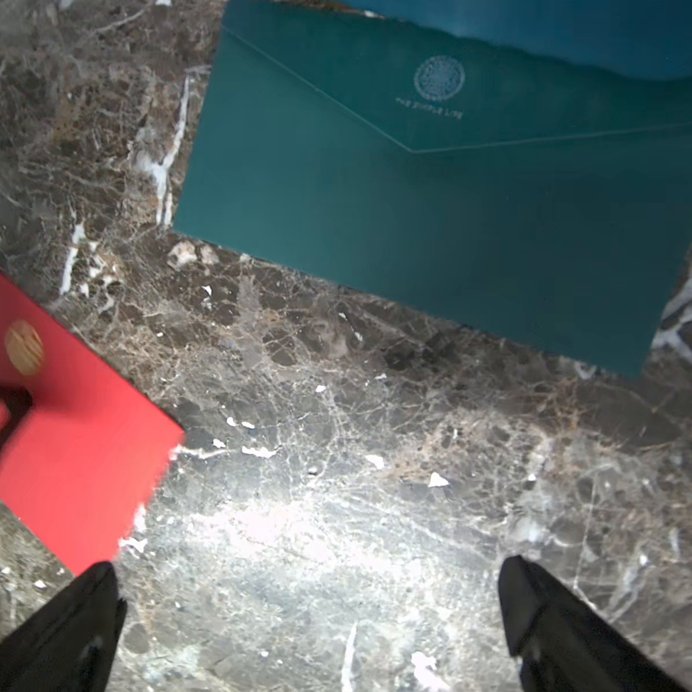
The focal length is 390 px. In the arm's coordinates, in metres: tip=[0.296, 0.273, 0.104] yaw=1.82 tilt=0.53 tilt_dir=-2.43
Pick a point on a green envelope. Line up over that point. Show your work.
Green envelope: pixel (480, 209)
Spot straight below the gripper: (360, 471)
Offset right in the picture ~ 0.051 m
Offset up in the picture ~ 0.111 m
Picture right, in the arm's axes = (cos(yaw), sin(yaw)) = (cos(1.82), sin(1.82)) = (-0.247, 0.969)
Picture up, in the arm's axes = (-sin(yaw), cos(yaw)) = (-0.969, -0.247)
Move = offset right * picture right + offset up * picture up = 0.051 * (-0.247, 0.969) + 0.111 * (-0.969, -0.247) = (-0.120, 0.022) m
New position = tip + move = (0.296, 0.273) + (-0.120, 0.022) = (0.176, 0.295) m
Distance to move = sqrt((-0.120)**2 + 0.022**2) = 0.122 m
Lined up before moving (within 0.02 m)? 0.122 >= 0.02, so no
